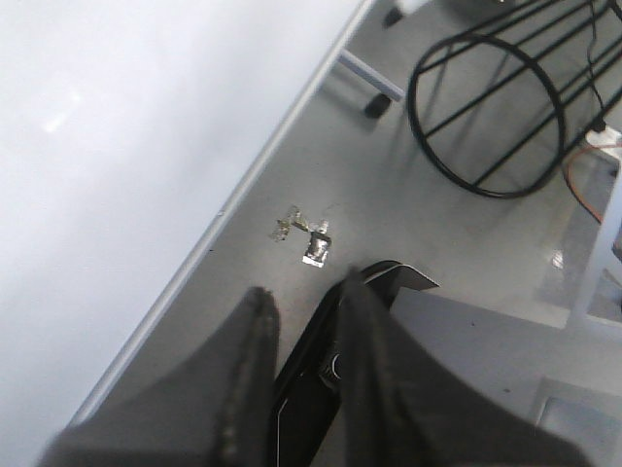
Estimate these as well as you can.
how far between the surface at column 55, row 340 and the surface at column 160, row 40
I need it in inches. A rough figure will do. 8
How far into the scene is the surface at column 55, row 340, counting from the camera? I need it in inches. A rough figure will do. 12
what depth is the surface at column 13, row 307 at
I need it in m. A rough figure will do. 0.27
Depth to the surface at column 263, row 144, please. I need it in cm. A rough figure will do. 43
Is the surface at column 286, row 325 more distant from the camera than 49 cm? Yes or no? Yes
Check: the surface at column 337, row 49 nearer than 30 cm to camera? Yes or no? No
